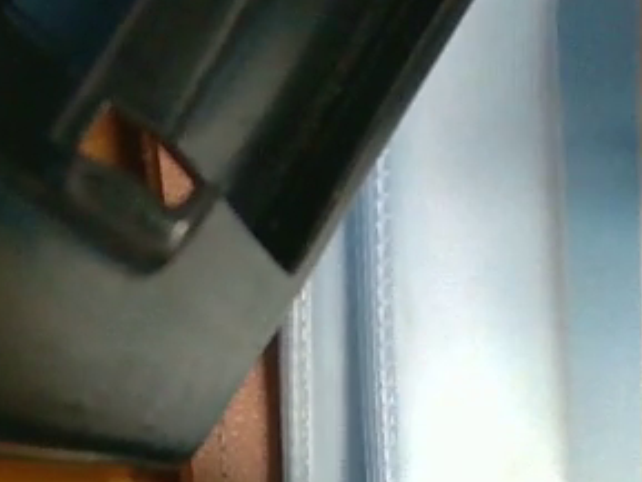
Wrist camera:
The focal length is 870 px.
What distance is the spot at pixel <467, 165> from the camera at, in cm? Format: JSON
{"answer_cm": 8.8}
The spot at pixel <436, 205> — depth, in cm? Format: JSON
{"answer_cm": 8.7}
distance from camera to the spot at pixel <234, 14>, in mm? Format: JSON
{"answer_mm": 72}
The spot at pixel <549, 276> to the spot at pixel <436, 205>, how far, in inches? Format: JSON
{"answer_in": 0.6}
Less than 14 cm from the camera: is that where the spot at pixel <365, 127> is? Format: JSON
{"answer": true}
